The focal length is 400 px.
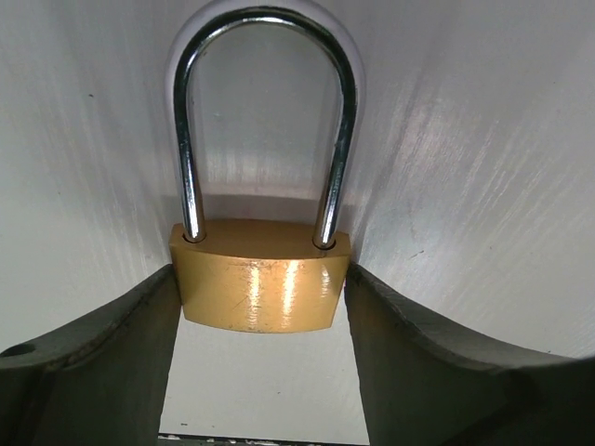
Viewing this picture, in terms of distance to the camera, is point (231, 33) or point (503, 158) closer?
point (231, 33)

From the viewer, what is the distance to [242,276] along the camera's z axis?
12.8cm

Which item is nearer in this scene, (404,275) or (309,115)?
(309,115)

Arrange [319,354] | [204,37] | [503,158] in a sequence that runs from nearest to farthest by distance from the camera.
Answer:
[204,37]
[503,158]
[319,354]

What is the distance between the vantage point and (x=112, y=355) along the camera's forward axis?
7.8 cm

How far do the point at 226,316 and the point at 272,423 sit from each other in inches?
7.31

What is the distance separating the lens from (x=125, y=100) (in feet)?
0.315

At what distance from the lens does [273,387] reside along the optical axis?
236mm

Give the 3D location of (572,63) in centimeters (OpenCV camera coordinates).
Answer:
(6.0, -3.5, 9.2)

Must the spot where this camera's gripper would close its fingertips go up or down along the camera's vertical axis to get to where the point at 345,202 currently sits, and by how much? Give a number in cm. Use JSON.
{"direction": "up", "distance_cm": 2.5}

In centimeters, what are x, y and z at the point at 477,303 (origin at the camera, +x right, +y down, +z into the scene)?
(7.1, 3.2, 16.5)

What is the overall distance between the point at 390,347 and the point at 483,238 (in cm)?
6.1

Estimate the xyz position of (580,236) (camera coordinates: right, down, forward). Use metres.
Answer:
(0.091, 0.004, 0.135)

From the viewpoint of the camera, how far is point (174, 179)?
115 millimetres

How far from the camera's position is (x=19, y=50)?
0.086 meters

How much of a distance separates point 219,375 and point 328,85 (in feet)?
0.600

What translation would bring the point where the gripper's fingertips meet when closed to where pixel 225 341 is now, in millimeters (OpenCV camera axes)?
(-22, 39, 43)

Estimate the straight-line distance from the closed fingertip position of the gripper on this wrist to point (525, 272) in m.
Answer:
0.095

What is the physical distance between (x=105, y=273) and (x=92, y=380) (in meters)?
0.090

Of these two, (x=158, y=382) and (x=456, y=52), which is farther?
(x=158, y=382)

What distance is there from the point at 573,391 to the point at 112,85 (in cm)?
10.2

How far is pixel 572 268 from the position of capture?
0.485 feet

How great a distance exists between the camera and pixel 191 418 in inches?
11.14

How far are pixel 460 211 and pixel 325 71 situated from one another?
63mm

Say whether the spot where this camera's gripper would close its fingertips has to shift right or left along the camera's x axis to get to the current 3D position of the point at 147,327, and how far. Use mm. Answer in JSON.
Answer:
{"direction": "left", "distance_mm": 26}

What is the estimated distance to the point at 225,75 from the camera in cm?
9.2

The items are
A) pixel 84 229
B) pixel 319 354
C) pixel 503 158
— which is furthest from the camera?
pixel 319 354
